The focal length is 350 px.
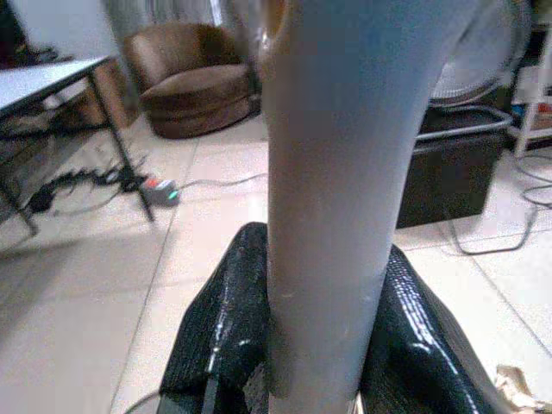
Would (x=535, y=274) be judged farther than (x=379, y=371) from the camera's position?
Yes

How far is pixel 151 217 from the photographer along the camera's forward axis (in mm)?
1443

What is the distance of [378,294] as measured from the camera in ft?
0.205

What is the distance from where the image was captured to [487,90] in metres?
1.040

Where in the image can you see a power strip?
(159, 191)

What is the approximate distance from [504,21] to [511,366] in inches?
36.50

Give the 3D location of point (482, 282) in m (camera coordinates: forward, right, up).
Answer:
(0.980, 0.569, -0.207)

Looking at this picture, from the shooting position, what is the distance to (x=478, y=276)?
1001 mm

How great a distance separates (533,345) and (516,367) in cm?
8.7

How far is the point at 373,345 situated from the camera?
0.065m

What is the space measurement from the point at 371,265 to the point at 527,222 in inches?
53.20

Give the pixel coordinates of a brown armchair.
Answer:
(191, 87)

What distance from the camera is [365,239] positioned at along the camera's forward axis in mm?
55

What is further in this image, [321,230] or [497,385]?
[497,385]

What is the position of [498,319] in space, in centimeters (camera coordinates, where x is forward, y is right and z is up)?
(88.9, 55.5, -28.2)

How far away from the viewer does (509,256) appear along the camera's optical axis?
3.417ft

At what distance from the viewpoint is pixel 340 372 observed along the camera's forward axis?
0.067m

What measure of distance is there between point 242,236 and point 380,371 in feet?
0.122

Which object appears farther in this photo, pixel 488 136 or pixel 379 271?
pixel 488 136
